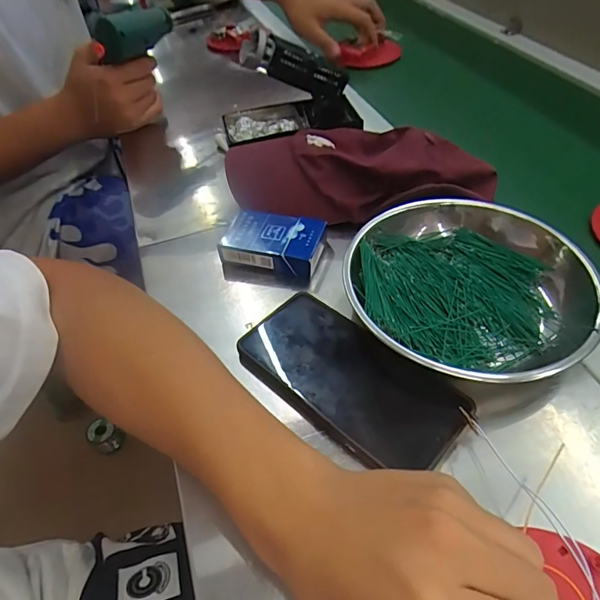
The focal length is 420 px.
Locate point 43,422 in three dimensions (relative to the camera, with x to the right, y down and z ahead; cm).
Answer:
(-61.9, 29.6, 101.6)

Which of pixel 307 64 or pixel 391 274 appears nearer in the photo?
pixel 391 274

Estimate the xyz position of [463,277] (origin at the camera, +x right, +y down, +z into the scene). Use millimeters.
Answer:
(137, -19, 354)

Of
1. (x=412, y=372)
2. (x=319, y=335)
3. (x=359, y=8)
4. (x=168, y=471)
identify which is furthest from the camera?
(x=168, y=471)

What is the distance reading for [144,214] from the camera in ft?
2.354

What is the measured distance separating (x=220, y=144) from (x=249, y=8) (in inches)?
24.02

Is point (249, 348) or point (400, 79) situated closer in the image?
point (249, 348)

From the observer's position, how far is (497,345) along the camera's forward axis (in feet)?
1.047

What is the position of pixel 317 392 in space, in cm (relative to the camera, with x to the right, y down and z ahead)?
(1.2, 6.4, 29.1)

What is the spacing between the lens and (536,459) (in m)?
0.259

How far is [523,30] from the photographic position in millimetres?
787

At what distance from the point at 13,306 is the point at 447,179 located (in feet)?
1.191

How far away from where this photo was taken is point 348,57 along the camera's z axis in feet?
2.287

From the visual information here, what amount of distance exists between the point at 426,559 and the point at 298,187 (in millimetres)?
385

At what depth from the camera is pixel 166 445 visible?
253mm

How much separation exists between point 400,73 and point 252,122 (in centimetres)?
35.8

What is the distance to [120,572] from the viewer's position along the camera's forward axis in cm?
33.5

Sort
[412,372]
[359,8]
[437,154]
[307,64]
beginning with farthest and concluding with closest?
[359,8], [307,64], [437,154], [412,372]

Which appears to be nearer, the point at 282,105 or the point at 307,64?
the point at 307,64

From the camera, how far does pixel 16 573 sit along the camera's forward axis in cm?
32.3

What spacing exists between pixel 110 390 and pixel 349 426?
158 mm

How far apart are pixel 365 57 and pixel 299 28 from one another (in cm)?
12.1

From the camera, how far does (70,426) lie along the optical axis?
1.037 m
